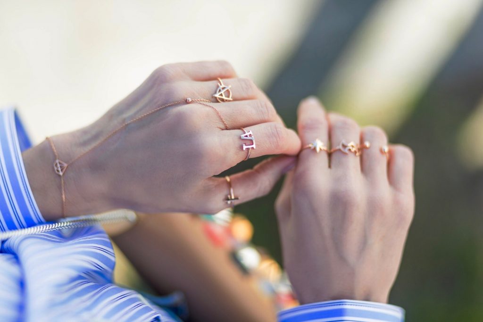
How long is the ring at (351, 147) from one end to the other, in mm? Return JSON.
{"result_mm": 28}

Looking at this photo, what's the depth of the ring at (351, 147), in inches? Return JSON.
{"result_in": 16.1}

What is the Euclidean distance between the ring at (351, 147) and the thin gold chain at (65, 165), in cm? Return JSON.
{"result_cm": 18.8}

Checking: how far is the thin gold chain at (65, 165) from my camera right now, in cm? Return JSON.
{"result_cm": 38.1}

